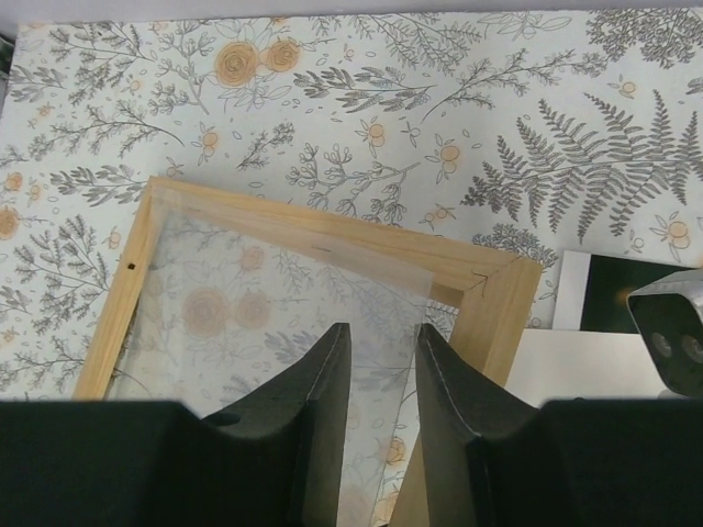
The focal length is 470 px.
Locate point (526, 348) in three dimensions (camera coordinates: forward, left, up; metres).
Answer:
(0.296, -0.114, -0.055)

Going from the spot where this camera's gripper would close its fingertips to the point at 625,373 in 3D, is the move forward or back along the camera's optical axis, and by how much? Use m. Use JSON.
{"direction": "forward", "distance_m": 0.127}

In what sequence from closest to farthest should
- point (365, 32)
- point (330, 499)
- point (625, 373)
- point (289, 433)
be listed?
1. point (289, 433)
2. point (330, 499)
3. point (625, 373)
4. point (365, 32)

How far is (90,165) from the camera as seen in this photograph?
425 millimetres

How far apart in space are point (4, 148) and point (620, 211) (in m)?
0.52

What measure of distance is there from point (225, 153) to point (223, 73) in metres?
0.07

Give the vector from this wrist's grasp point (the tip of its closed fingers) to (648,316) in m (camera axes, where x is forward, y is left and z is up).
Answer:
(0.015, -0.098, 0.001)

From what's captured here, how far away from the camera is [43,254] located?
429mm

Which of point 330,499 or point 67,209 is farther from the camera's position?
point 67,209

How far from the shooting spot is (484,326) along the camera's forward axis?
145 mm

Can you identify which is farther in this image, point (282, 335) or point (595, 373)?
point (282, 335)

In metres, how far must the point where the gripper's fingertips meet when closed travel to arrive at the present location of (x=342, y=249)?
0.06

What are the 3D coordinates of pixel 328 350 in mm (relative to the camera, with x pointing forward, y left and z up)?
(115, 5, -21)

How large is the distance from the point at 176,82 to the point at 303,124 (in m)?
0.12

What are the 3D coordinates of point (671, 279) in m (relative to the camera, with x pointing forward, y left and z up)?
(0.162, -0.117, -0.006)

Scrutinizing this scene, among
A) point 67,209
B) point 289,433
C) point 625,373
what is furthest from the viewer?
point 67,209

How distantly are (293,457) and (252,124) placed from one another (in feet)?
1.16

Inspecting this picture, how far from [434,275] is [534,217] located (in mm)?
175

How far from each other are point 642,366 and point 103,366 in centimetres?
38.3

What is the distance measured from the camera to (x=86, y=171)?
0.43 meters

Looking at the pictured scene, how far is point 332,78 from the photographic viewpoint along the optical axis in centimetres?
36.5

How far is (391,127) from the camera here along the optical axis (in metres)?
0.35

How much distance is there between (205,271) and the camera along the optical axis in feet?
1.24

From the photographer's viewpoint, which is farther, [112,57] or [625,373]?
[112,57]

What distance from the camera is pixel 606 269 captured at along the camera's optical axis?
11.25 inches

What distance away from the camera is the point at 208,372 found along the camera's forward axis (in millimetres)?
367

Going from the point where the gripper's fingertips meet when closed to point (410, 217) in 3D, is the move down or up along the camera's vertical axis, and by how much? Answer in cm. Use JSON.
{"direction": "up", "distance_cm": 5.3}
